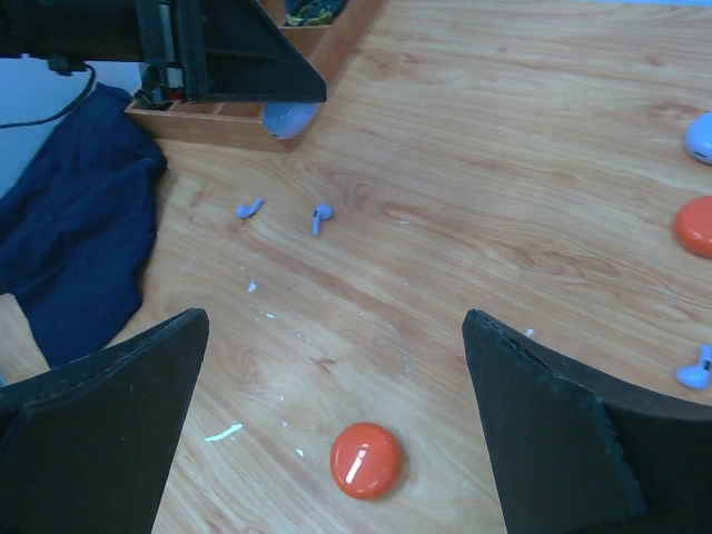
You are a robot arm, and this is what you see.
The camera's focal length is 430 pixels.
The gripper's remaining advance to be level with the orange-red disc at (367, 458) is 6 millimetres.
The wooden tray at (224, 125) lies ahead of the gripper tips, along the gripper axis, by 379 millimetres.
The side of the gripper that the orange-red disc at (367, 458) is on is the right.
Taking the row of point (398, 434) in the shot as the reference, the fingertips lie above it.
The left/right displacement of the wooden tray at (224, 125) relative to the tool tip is 148 millimetres to the left.
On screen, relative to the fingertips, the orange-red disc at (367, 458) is lower.
